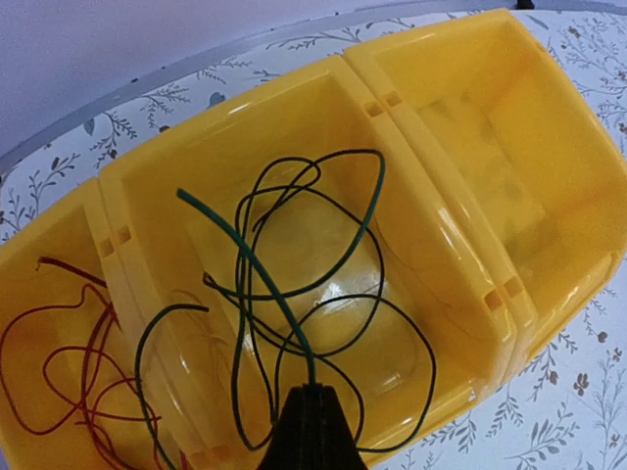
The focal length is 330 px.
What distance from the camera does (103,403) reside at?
16.7cm

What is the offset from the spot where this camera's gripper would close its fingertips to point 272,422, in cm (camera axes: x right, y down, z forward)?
(-2.0, 4.7, 5.8)

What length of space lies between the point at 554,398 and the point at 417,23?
309mm

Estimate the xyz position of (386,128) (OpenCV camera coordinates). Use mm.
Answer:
(30, -40, 126)

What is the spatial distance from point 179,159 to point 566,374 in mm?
271

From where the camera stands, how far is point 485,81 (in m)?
0.187

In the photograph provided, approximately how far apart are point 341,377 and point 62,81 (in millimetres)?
307

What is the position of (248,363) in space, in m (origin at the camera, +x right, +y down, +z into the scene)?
(-0.034, 0.073, 0.171)

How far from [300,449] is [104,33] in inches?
10.99

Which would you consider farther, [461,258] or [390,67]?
[390,67]

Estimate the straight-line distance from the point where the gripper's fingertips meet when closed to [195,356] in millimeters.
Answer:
50

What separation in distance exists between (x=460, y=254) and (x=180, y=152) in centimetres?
11.7

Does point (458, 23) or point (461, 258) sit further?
point (458, 23)

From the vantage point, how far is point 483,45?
15.4cm

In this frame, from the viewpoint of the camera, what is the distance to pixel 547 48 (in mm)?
236

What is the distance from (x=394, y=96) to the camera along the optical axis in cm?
12.8

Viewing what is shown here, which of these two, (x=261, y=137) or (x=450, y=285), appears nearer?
(x=450, y=285)

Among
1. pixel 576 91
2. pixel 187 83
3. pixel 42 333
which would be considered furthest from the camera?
pixel 187 83

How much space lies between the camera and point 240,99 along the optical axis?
131mm

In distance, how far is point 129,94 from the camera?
0.243 meters

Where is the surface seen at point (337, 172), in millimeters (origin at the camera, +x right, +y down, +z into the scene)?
(16, -33, 191)

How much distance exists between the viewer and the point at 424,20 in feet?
0.782

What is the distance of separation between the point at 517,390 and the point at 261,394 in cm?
16.1

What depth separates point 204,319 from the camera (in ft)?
0.489

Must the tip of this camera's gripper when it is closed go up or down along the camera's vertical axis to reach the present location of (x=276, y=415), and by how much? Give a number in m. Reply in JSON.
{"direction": "down", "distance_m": 0.045}

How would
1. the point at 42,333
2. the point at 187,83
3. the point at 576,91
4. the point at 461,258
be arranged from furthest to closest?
the point at 187,83
the point at 42,333
the point at 576,91
the point at 461,258

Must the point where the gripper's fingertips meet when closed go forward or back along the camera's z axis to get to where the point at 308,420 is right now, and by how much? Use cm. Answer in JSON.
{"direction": "back", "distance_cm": 2.1}
